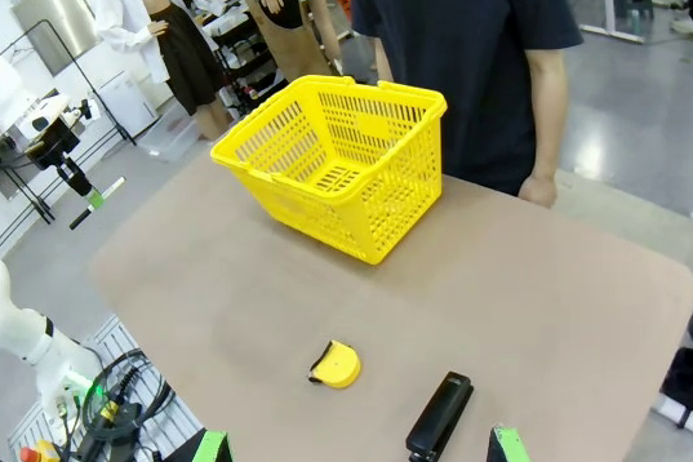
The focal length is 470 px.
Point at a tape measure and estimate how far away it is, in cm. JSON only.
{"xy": [337, 364], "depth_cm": 62.3}
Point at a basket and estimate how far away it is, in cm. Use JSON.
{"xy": [334, 167], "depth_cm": 93.3}
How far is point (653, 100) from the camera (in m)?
2.108
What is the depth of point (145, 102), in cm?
393.9
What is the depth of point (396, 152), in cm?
59.7
